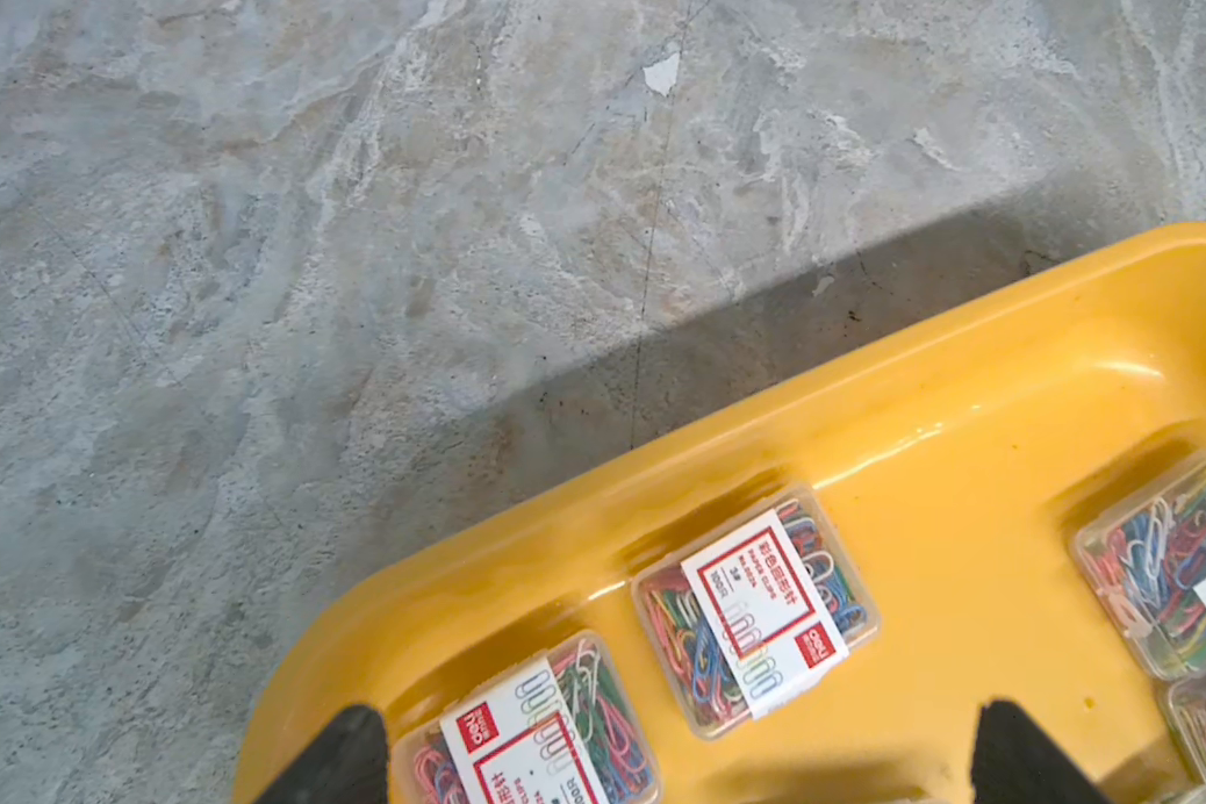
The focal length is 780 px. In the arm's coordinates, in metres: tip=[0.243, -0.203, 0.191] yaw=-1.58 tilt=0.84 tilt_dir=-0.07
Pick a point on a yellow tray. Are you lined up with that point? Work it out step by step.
Yellow tray: at (959, 436)
Where the gripper would land if lowered vertically: (640, 655)
Offset right in the picture ≈ 0.118 m
Offset up in the picture ≈ 0.070 m
Picture right, in the arm's axes = (cos(yaw), sin(yaw)) = (cos(-1.58), sin(-1.58)) = (-0.009, -1.000)
Picture up, in the arm's axes = (-sin(yaw), cos(yaw)) = (1.000, -0.009)
Move = offset right · picture right + offset up · picture up = 0.118 · (-0.009, -1.000) + 0.070 · (1.000, -0.009) = (0.069, -0.119) m
Goal = tip + move = (0.243, -0.203) + (0.069, -0.119) = (0.312, -0.322) m
Length of the move = √(0.069² + (-0.119)²) = 0.138 m
Lined up (within 0.02 m)? 0.138 ≥ 0.02, so no
